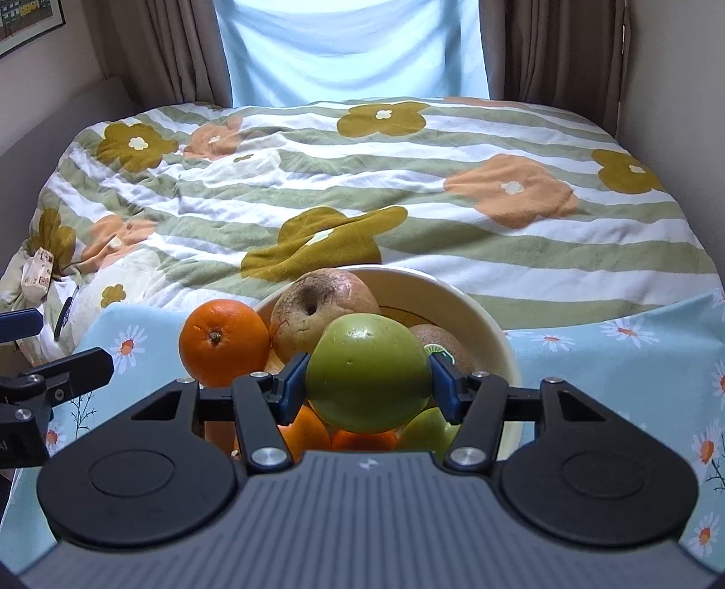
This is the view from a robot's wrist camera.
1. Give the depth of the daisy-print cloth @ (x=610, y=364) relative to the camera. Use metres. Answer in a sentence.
Relative to the camera, the daisy-print cloth @ (x=610, y=364) sits at a depth of 0.206 metres.
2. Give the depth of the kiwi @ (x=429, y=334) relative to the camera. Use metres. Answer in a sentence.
Relative to the camera, the kiwi @ (x=429, y=334) sits at a depth of 0.204 metres.
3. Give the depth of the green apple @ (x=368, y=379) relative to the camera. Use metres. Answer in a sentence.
Relative to the camera, the green apple @ (x=368, y=379) sits at a depth of 0.113 metres.
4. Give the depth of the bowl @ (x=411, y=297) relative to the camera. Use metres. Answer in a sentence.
Relative to the camera, the bowl @ (x=411, y=297) sits at a depth of 0.247 metres.
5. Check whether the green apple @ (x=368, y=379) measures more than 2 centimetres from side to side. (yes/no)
yes
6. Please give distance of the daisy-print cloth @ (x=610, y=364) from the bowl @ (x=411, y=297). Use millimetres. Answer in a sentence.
The vector from the daisy-print cloth @ (x=610, y=364) to the bowl @ (x=411, y=297) has a length of 170 millimetres.
